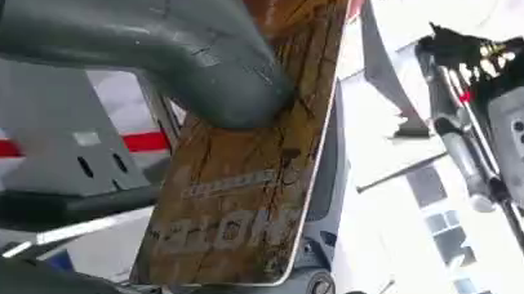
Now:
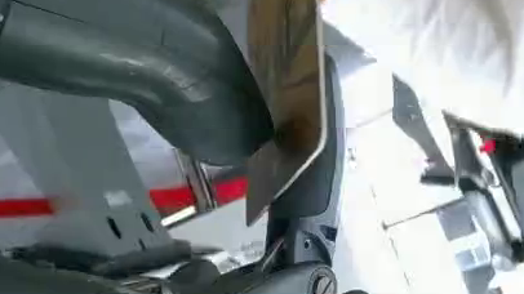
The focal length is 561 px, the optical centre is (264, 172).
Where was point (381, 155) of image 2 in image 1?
[352, 118]
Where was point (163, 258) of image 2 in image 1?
[139, 200]
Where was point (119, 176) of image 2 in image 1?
[86, 114]
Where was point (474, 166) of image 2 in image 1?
[449, 108]
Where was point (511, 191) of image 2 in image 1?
[488, 128]
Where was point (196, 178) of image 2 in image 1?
[169, 121]
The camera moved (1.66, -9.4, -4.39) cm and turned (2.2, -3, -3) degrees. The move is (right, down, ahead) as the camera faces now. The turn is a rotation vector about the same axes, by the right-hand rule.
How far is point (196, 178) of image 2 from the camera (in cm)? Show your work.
Match in image 1: (169, 121)
Lens distortion: small
With the camera's turn undone = (169, 121) rotated by (-2.2, 3, 3) degrees = (201, 139)
Parallax in y = 139 − 178 = -39 px
Pixels from centre = 139 − 172 = -33 px
Depth = (focal length × move down − pixels from centre × move ahead) ÷ parallax = (561 × (-9.4) − (-33) × (-4.39)) ÷ (-39) = (-5273.4 − 144.87) ÷ (-39) = -5418.27 ÷ (-39) = 138.9 cm
